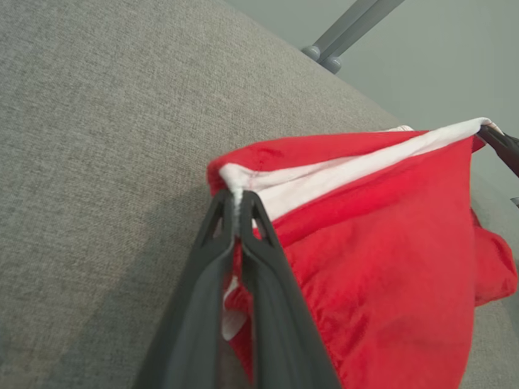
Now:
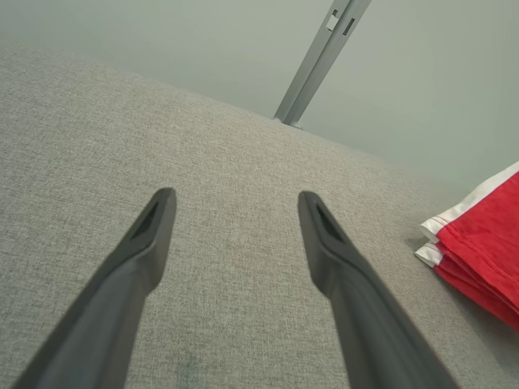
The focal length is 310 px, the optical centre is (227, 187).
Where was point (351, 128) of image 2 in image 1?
[393, 77]
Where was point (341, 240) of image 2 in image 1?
on the gripper
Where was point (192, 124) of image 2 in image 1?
[242, 90]
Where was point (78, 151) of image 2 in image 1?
[56, 161]
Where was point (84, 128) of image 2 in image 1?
[69, 98]
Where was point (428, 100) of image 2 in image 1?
[491, 67]
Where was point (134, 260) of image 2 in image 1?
on the gripper
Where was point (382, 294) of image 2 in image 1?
on the gripper
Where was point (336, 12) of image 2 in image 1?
out of view
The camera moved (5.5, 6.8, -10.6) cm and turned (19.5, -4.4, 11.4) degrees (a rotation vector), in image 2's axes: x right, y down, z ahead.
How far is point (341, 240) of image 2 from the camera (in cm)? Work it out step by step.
Match in image 1: it moves with the camera, so can't triangulate
Depth ≈ 8.8 cm
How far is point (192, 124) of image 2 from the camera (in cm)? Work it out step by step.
Match in image 1: (242, 90)
Lens distortion: small
With the camera's turn undone = (242, 90) rotated by (-19.5, 4.4, -11.4) degrees = (256, 194)
Disparity in y = 194 - 124 = 70 px
Pixels from centre = 194 - 187 = 7 px
Depth = (focal length · move down - pixels from centre · move ahead) / disparity = (310 · 6.8 - 7 · (-10.6)) / 70 = (2108 - (-74.2)) / 70 = 2182.2 / 70 = 31.2 cm
